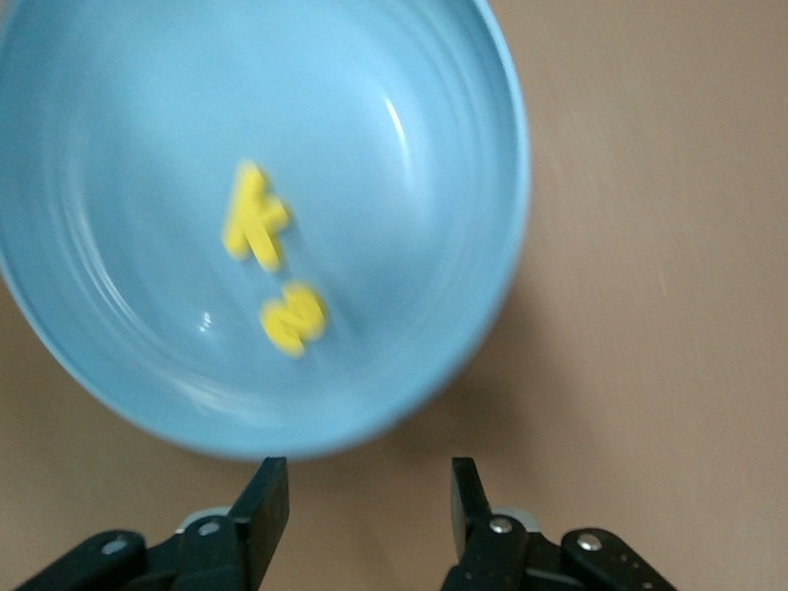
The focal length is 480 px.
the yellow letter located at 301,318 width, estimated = 1.0 inches
